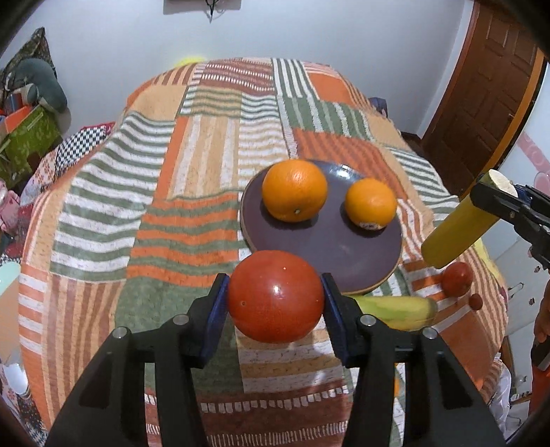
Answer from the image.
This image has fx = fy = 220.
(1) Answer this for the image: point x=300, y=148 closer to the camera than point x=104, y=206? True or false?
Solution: false
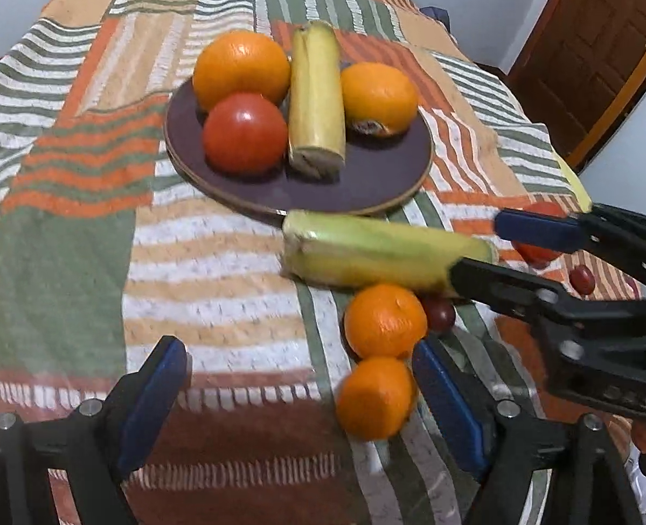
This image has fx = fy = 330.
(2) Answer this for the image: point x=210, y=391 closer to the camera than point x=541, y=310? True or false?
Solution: false
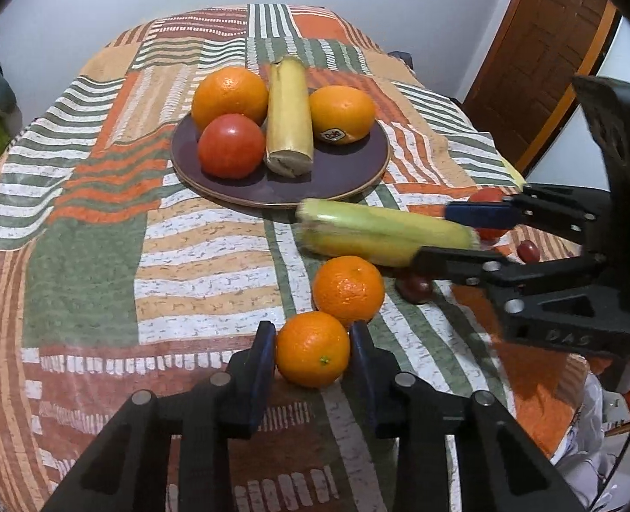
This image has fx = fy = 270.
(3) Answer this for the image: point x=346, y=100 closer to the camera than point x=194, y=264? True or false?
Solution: false
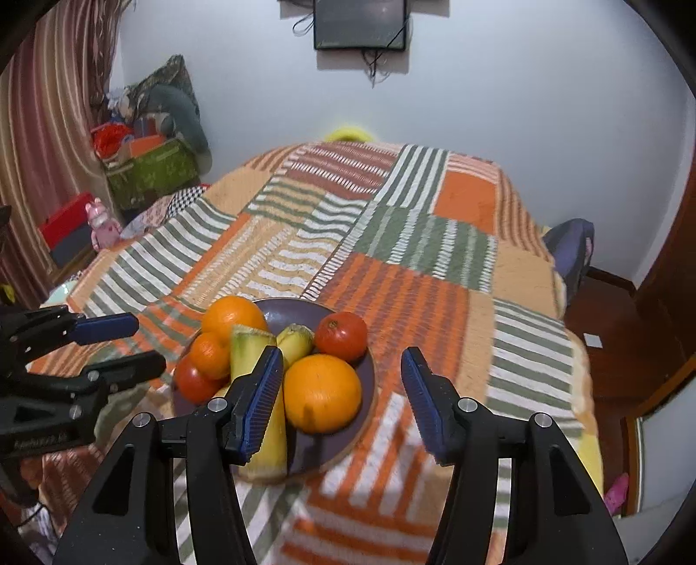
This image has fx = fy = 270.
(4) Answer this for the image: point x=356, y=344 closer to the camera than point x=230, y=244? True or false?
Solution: true
